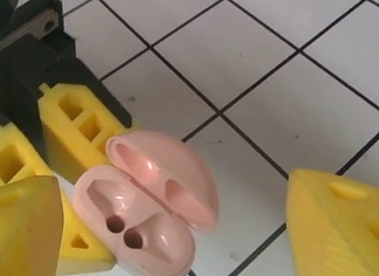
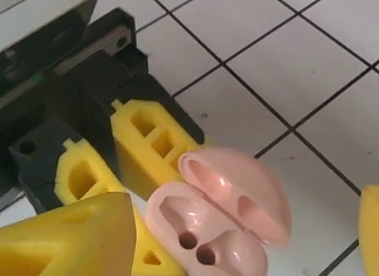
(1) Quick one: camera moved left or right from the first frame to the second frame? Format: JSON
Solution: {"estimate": "left"}
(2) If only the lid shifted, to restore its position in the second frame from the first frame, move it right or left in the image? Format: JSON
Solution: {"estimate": "right"}
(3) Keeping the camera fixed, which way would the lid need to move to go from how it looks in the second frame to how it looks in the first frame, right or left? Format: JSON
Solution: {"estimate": "left"}
